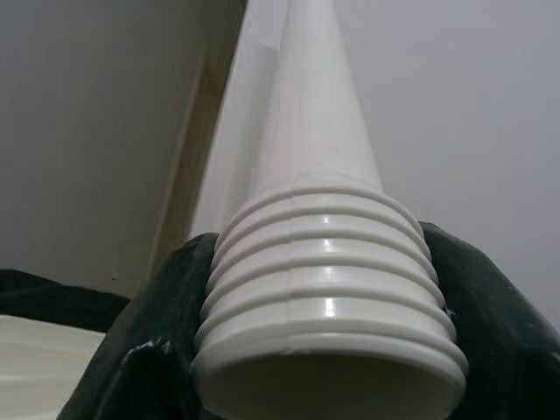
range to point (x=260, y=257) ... 60 mm.
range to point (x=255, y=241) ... 63 mm.
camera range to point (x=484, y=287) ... 63 mm.
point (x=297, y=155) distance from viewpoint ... 83 mm.
